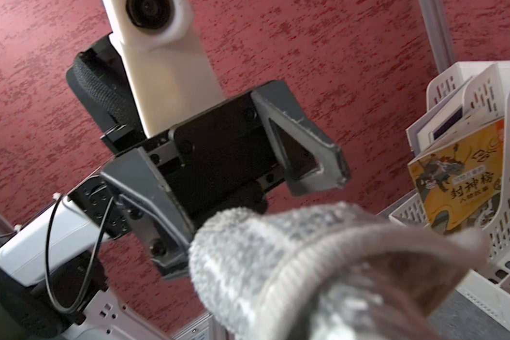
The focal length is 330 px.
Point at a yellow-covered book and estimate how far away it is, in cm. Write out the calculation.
Position in the image: (456, 173)
Opposite edges: (421, 199), (502, 167)
Span in pixels = sqrt((502 - 421)^2 + (199 - 167)^2) = 87 px
True span: about 14.1 cm
Distance = focal length * true span / span in pixels = 330 * 14.1 / 87 = 53.5 cm
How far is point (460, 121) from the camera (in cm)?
55.2
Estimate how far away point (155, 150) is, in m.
0.173
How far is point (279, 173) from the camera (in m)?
0.211
